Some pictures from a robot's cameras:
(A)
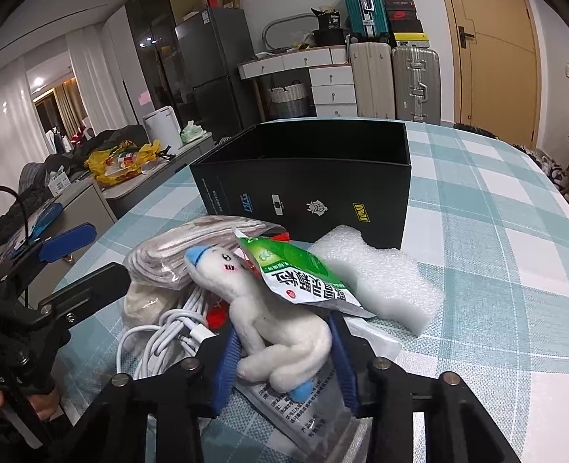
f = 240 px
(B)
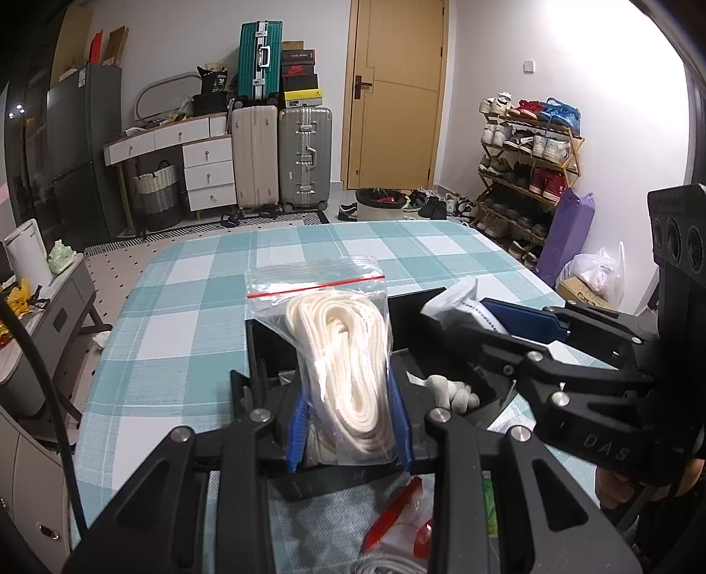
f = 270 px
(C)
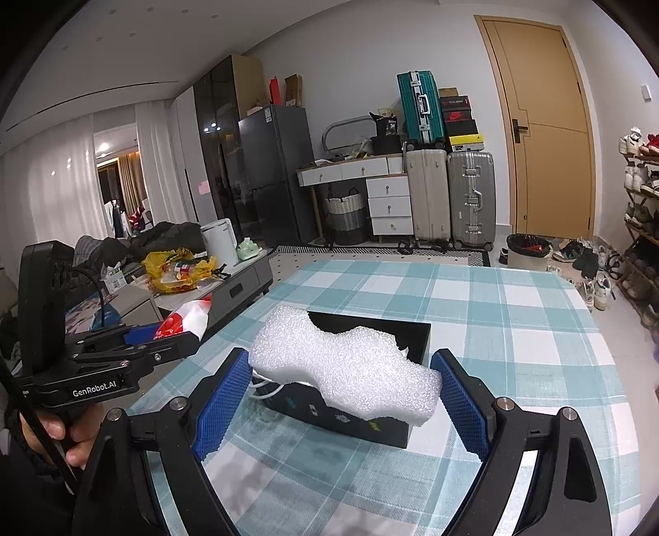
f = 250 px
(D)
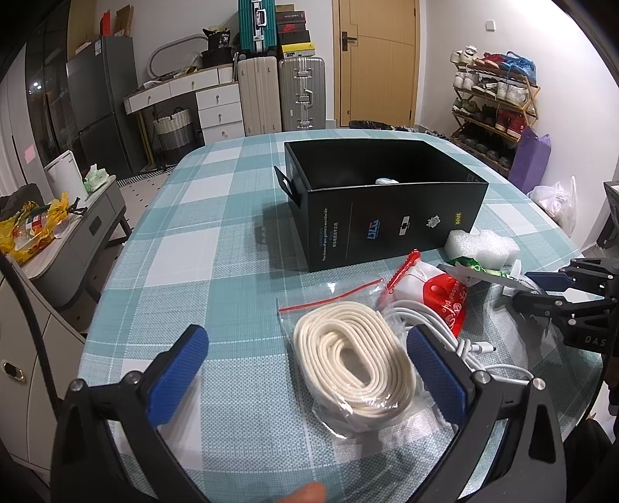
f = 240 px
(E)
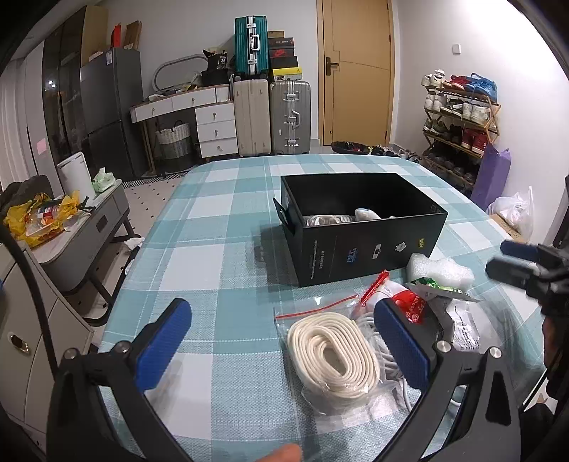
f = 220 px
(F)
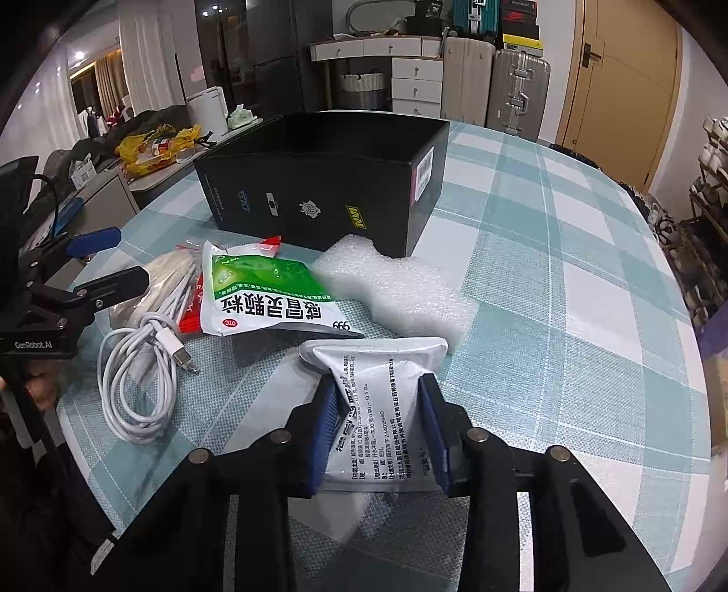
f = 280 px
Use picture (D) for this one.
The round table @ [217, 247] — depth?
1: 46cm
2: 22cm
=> 2: 22cm
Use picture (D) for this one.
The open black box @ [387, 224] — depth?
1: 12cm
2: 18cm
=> 2: 18cm
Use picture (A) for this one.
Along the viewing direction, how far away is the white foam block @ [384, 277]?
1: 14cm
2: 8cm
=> 1: 14cm
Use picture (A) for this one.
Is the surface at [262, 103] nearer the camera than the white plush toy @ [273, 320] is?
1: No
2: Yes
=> 1: No
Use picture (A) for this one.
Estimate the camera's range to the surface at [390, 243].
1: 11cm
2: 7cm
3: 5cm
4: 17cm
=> 4: 17cm
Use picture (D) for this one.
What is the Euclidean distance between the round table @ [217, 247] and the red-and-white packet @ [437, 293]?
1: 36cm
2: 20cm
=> 2: 20cm
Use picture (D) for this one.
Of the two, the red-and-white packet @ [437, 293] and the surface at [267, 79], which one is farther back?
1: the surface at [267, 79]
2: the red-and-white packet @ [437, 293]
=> 1: the surface at [267, 79]
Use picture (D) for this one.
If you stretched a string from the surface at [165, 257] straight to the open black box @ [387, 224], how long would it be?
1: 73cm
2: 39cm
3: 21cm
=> 3: 21cm
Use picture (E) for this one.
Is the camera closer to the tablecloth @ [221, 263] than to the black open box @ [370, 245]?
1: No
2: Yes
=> 1: No
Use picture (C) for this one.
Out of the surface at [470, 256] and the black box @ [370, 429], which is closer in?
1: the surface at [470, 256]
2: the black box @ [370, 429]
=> 2: the black box @ [370, 429]
